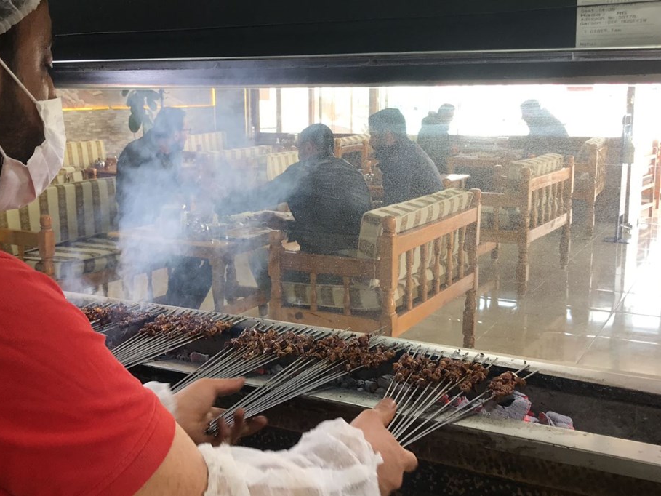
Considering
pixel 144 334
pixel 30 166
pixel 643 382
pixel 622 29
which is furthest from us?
pixel 144 334

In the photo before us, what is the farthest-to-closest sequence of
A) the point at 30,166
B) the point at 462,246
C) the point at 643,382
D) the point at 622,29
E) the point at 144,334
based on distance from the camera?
the point at 462,246
the point at 144,334
the point at 643,382
the point at 622,29
the point at 30,166

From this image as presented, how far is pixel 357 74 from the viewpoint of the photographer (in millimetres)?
2163

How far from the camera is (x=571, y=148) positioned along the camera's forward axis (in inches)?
115

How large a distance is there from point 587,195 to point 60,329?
8.29ft

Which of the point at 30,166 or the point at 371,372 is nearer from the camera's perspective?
the point at 30,166

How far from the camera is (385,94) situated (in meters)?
3.17

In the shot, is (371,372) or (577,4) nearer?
(577,4)

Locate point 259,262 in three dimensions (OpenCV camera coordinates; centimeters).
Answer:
(-40, 8, 386)

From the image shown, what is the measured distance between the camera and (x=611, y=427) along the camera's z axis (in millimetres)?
2035

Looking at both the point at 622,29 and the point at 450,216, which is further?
the point at 450,216

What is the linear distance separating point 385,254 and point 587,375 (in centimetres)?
121

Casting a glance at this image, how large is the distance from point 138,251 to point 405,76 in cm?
308

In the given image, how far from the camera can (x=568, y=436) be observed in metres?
1.71

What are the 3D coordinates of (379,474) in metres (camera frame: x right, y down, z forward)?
(0.11, 0.49, 1.49)

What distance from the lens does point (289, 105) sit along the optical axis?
3386mm

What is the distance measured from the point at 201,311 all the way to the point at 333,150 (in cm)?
108

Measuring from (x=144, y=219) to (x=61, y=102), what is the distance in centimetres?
312

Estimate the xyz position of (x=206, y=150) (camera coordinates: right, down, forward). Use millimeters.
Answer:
(-744, -585, 4071)

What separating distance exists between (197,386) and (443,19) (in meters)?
1.18

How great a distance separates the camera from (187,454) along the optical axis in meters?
1.11

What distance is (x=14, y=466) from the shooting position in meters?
0.95

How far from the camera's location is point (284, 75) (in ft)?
7.49
